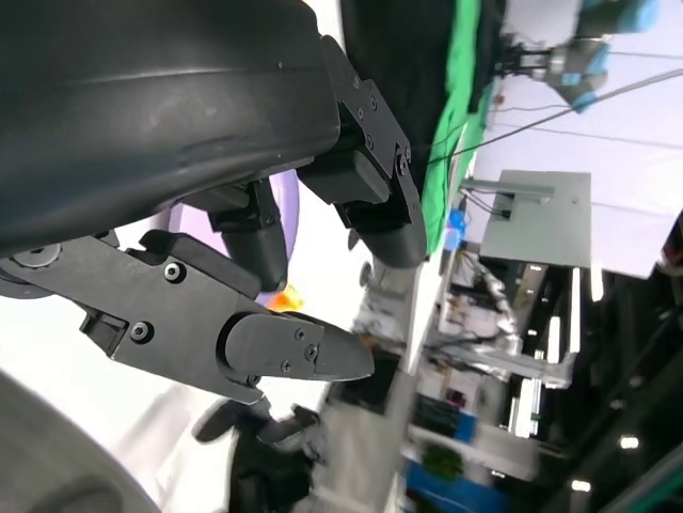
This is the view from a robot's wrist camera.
How far from the camera would you say point (144, 285) is?
(a) 3.1 inches
(b) 4.8 inches
(a) 3.1 inches
Need the closer of point (157, 457) and point (615, 252) to the camera.
(a) point (157, 457)
(b) point (615, 252)
(a) point (157, 457)
What distance separates point (620, 237) from the camera?
(a) 91.1 inches
(b) 56.3 inches
(c) 147.4 inches
(d) 34.8 inches
(a) 91.1 inches
Is it point (498, 245) or point (271, 91) that's farther from the camera?
(a) point (271, 91)
(b) point (498, 245)
(b) point (498, 245)
Give me the range from the camera to point (218, 291).
(a) 6.2 inches
(b) 10.5 inches
(c) 3.7 inches
(c) 3.7 inches
Calculate the distance from point (498, 245) to point (218, 291).
(a) 117.5 inches
(b) 62.0 inches
(b) 62.0 inches
Find the distance between point (620, 237) and point (271, 91).
(a) 72.6 inches
(b) 49.5 inches
(c) 156.4 inches
(d) 106.5 inches
(d) 106.5 inches
